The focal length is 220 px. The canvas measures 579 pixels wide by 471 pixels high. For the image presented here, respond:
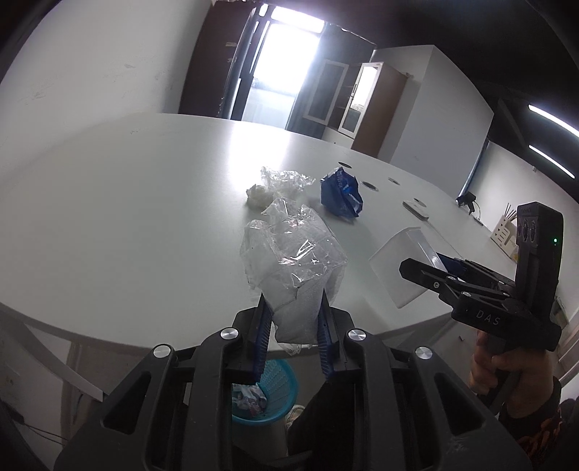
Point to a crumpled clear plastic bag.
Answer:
[293,261]

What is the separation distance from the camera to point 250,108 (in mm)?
3064

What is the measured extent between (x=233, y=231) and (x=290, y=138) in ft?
2.82

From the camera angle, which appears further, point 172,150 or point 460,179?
point 460,179

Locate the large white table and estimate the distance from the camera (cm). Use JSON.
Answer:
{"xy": [127, 203], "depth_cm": 26.5}

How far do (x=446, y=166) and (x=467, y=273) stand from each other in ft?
10.42

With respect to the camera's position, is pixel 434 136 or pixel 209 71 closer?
pixel 209 71

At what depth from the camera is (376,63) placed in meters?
1.89

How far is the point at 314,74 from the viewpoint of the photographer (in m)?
2.64

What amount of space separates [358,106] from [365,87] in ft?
0.92

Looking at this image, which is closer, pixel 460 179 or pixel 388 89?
pixel 388 89

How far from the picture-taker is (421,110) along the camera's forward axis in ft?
6.37

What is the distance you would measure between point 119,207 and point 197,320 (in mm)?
220

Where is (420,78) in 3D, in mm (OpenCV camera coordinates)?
(1471, -1857, 1719)

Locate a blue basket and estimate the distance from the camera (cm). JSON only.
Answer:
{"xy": [268, 395], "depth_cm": 70.4}

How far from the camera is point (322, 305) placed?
100mm

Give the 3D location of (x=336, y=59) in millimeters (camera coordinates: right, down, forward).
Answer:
(667, -2695, 2475)

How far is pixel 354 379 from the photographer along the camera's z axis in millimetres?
64

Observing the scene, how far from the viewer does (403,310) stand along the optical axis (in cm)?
26.1

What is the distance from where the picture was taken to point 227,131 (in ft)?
2.57
